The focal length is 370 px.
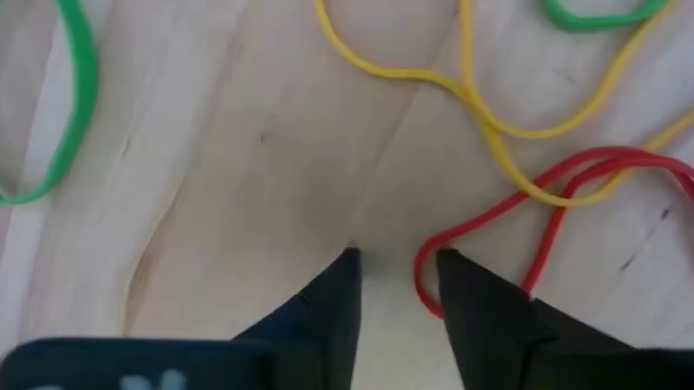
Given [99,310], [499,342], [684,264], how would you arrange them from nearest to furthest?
[499,342]
[684,264]
[99,310]

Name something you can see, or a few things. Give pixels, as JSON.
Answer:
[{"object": "red band", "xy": [426, 277]}]

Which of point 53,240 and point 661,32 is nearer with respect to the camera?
point 661,32

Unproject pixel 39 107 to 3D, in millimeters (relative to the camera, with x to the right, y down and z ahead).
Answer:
(-76, -22, 92)

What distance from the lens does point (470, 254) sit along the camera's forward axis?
92 millimetres

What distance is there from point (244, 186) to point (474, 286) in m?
0.059

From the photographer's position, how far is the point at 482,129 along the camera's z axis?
0.083 metres

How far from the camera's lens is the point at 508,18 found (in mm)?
77

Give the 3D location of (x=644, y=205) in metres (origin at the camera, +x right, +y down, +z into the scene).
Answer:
(0.070, 0.003, 0.084)

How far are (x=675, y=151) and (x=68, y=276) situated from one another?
0.159 meters

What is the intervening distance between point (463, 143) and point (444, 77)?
0.016 m

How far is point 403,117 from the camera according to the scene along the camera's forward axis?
0.084m

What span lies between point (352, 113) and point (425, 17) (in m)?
0.026

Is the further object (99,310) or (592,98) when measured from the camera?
(99,310)

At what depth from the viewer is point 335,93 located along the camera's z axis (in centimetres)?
8.5

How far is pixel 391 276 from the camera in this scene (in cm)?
9.5

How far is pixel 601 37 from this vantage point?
7.6 centimetres

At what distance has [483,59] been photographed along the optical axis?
0.079 m
